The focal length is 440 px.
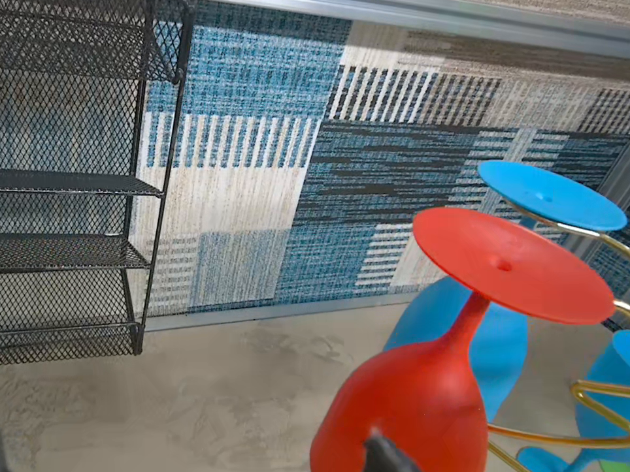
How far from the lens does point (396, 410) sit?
24.9cm

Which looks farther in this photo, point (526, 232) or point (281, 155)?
point (281, 155)

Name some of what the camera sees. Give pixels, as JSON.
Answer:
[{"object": "red wine glass", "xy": [406, 442]}]

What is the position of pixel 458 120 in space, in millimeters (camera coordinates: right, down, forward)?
(177, -145, 655)

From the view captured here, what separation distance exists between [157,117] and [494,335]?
338 millimetres

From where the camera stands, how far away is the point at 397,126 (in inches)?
23.89

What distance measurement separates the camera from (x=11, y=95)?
0.341 metres

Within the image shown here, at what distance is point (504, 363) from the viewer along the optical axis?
342 mm

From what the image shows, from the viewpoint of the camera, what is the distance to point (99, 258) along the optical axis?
410mm

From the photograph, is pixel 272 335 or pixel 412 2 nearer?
pixel 412 2

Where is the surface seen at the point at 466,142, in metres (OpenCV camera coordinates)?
(0.194, -0.123, 0.686)

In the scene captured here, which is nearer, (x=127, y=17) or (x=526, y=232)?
(x=526, y=232)

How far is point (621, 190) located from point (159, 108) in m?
0.777

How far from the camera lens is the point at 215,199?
524mm

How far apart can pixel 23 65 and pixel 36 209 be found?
152 millimetres

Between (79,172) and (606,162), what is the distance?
82.5 centimetres

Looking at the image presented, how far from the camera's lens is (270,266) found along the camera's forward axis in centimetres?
62.6

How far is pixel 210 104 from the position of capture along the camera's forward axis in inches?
17.96
